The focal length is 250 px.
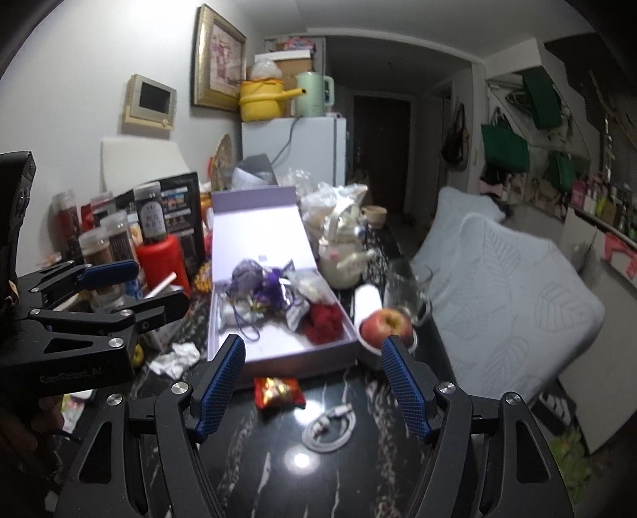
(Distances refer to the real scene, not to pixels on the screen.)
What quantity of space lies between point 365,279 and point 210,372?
21.43 inches

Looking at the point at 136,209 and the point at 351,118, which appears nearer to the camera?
the point at 136,209

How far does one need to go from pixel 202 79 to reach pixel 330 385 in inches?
41.12

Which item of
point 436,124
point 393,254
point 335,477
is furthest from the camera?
point 436,124

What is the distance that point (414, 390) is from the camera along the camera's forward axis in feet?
0.255

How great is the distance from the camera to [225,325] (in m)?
0.426

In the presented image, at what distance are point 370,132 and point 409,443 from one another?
13.015 feet

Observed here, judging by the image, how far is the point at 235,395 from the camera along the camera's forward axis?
31.1cm

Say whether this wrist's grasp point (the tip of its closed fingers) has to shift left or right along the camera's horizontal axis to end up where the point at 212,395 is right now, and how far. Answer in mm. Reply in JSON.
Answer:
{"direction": "left", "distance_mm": 38}

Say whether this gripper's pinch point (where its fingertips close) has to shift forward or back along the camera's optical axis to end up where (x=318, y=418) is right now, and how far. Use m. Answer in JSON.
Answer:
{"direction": "forward", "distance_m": 0.147}

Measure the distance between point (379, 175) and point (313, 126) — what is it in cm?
293.4

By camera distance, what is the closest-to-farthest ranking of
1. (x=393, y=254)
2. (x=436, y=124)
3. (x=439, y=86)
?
(x=393, y=254) < (x=439, y=86) < (x=436, y=124)

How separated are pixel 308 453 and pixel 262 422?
0.243 feet

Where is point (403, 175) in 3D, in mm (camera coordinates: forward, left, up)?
(3524, -1433, 1534)

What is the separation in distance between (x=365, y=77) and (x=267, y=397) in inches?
137.45

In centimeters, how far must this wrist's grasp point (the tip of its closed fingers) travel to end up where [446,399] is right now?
7.6

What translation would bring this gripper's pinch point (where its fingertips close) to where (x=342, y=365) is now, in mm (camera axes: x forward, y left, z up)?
(229, -43, -107)

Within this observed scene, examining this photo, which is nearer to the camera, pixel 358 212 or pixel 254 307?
pixel 254 307

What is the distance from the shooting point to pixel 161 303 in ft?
0.402

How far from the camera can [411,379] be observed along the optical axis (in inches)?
3.31

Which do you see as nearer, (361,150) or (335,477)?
(335,477)

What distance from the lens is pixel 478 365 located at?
39.0 cm

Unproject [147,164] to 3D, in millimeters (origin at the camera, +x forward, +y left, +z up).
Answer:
(541, 481, 311)

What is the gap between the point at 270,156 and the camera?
1078mm

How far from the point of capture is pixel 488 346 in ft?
1.264

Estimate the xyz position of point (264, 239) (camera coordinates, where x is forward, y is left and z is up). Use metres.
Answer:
(0.553, 0.111, 0.074)

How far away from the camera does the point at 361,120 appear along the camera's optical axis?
3239 millimetres
